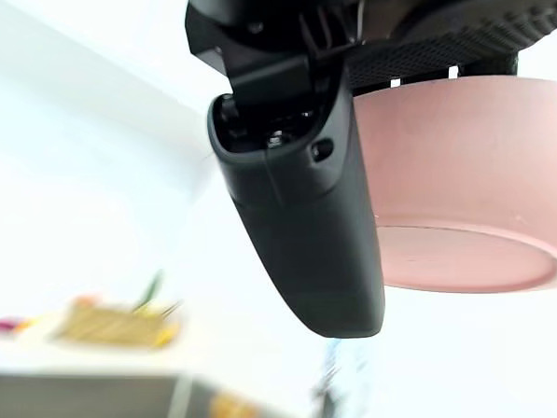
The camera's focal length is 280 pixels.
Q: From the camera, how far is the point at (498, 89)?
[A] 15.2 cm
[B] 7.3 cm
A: B
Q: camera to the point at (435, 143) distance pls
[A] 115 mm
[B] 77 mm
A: B
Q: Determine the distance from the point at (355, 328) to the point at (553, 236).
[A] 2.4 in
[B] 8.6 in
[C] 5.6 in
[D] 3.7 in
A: A
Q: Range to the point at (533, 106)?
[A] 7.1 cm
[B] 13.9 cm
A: A
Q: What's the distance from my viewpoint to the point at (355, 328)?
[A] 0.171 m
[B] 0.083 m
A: B
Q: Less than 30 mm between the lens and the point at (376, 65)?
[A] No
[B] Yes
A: A
